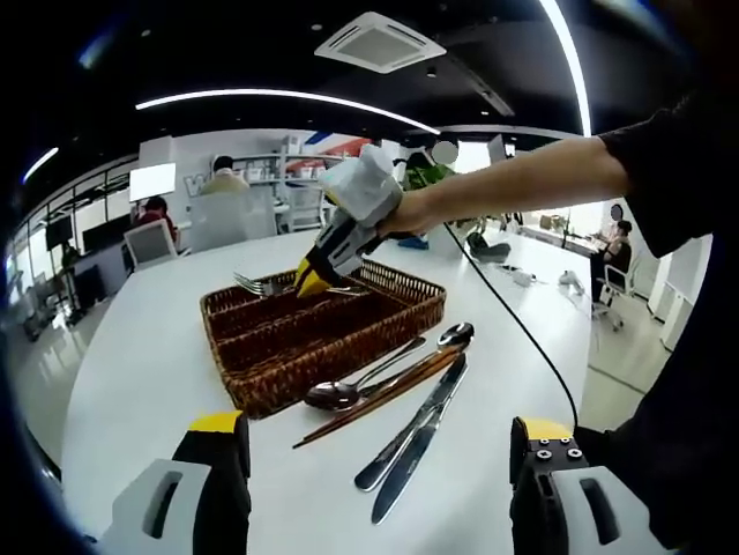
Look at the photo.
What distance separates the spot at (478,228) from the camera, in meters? 0.735 meters
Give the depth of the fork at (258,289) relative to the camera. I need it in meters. 0.372 meters
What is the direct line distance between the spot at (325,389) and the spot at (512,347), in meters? 0.276 meters
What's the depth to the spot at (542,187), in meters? 0.209 meters
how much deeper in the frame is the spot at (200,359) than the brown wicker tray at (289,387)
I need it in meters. 0.046 meters
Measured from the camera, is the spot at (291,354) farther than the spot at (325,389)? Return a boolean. true
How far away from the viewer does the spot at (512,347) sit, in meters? 0.330 meters
